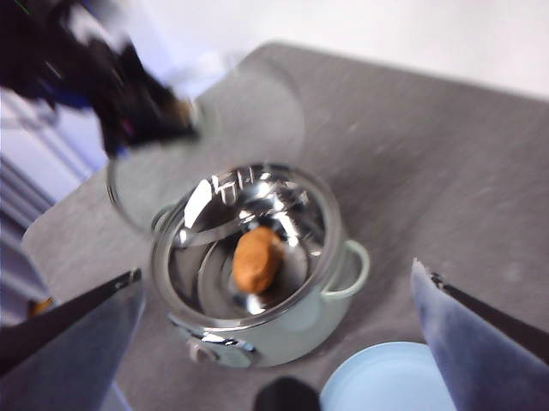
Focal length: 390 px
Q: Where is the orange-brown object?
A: Inside the metal pot
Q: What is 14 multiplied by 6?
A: 84
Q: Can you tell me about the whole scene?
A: An open pot with a shiny metal interior and pale handles sits on a grey tabletop with an orange-brown, potato-like object in it. A dark, blurry robot arm at the upper left holds a clear lid beside the pot. A light blue plate is partly visible at the bottom, and parts of the camera's own gripper show at the lower edges.
Q: How far does the hand need to go straight ahead to be even with the potato at (257, 259)? Answer in a sentence.
A: The axial distance from the jaws to the potato at (257, 259) is 30.2 cm.
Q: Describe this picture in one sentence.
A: A robot gripper holds a clear lid near an open metal pot that has an orange-brown, potato-like object inside, on a grey surface.
